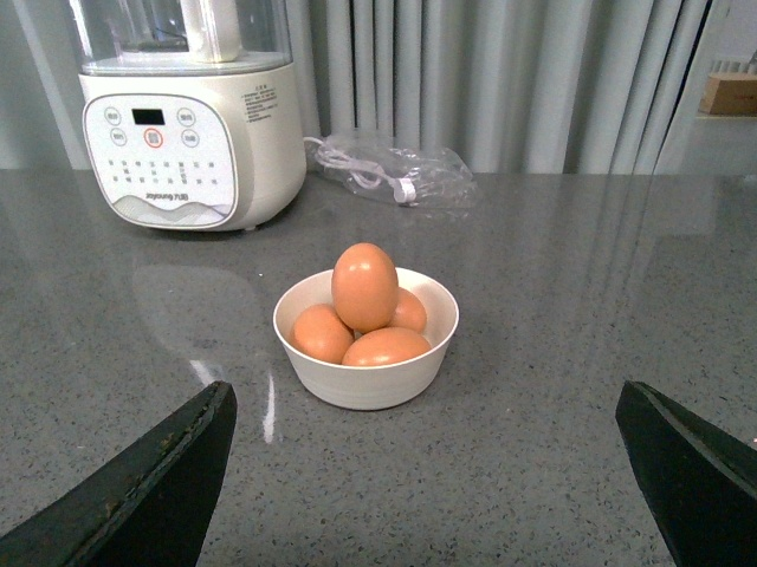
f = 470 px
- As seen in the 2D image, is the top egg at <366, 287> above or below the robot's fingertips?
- In the 2D image, the top egg at <366, 287> is above the robot's fingertips.
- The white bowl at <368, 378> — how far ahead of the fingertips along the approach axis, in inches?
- It's 5.0 in.
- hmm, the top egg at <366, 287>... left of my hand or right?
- My answer: left.
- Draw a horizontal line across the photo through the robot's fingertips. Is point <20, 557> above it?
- No.
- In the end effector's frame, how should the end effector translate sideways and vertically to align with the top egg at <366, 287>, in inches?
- To center the top egg at <366, 287> on the tool axis, the gripper moves 0.6 in to the left and 2.8 in down.
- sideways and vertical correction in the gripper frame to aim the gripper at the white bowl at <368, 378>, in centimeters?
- Shift 1.4 cm to the left and 10.4 cm down.
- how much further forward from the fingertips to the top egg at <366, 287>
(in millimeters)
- About 171 mm along the axis.
